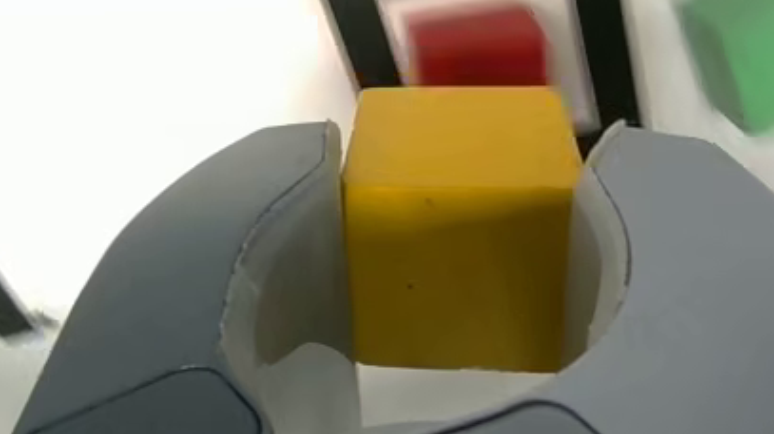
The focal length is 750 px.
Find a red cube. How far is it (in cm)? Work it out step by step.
Position in the image: (472, 44)
Endpoints: (409, 43), (546, 43)
Apparent span = 546 - 409 = 137 px
Actual span ≈ 4.5 cm
Depth = focal length * actual span / apparent span = 750 * 4.5 / 137 = 24.6 cm
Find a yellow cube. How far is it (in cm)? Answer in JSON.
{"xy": [434, 297], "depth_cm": 11.8}
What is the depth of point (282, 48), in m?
0.261
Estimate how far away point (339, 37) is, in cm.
25.8
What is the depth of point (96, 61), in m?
0.264
